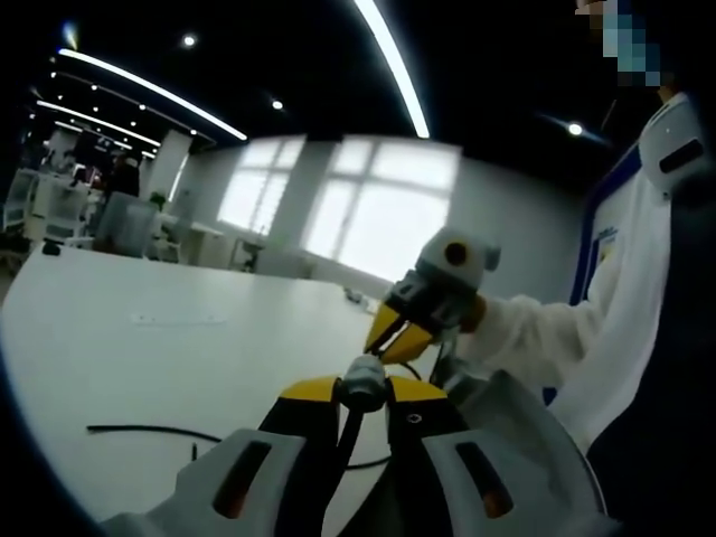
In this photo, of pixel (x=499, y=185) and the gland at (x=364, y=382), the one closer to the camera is the gland at (x=364, y=382).
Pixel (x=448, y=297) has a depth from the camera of 25 cm.
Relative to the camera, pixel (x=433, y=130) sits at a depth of 243 cm.
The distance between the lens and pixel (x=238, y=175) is 357 cm.
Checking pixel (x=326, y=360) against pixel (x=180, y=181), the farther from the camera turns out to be pixel (x=180, y=181).
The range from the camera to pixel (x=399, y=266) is 254 cm.
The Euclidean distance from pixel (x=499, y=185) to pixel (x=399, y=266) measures 146 cm.
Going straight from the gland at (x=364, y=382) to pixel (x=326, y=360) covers 60 cm.
